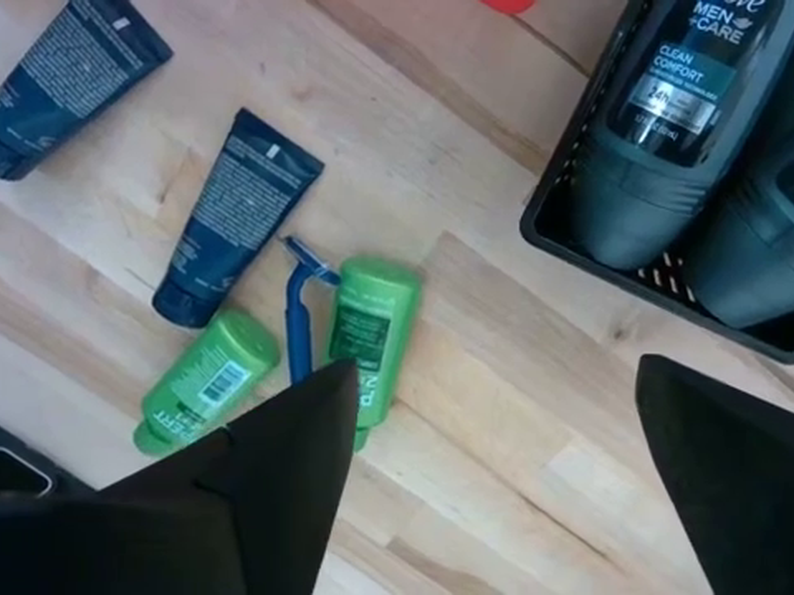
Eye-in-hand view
How far must you still advance to be level with the thin blue-handled razor near <298, 314>?
a: 85 millimetres
b: 53 millimetres
c: 220 millimetres
d: 136 millimetres
d
Please say if the thin blue-handled razor near <298, 314> is on the left or right of the tool.
a: left
b: right
a
